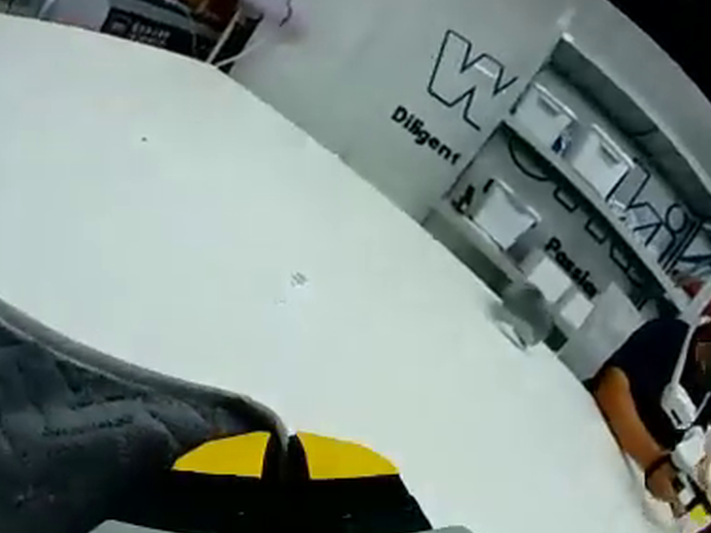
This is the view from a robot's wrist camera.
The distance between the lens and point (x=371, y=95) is 239 cm.
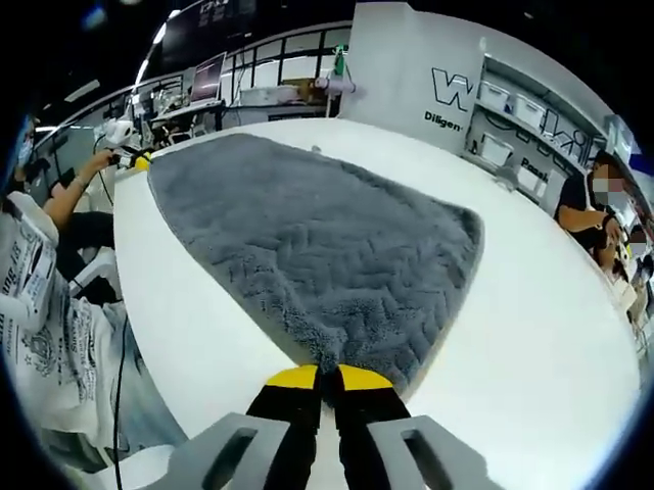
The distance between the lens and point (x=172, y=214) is 22 cm.
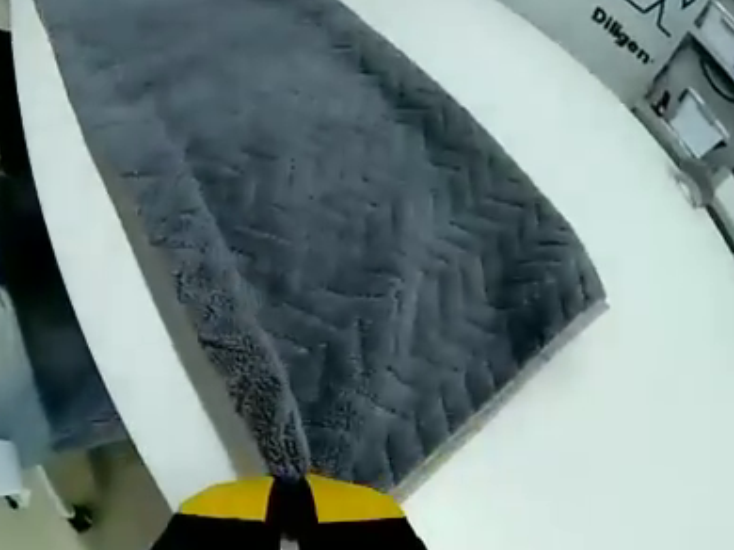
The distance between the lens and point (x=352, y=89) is 24 cm.
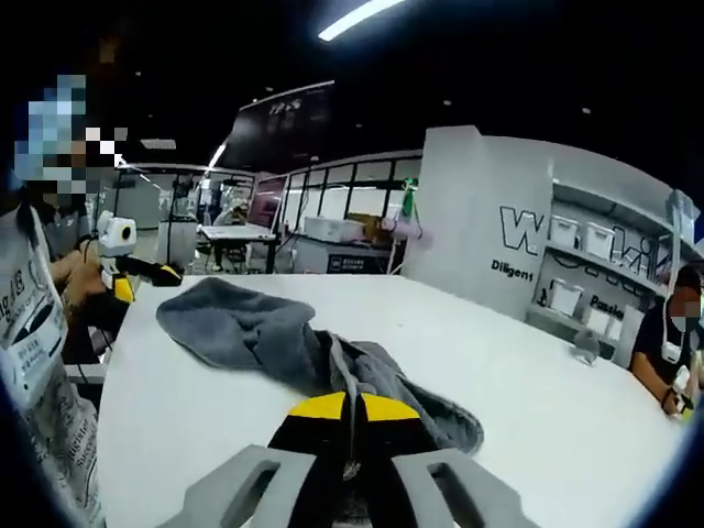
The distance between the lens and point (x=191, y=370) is 24 cm.
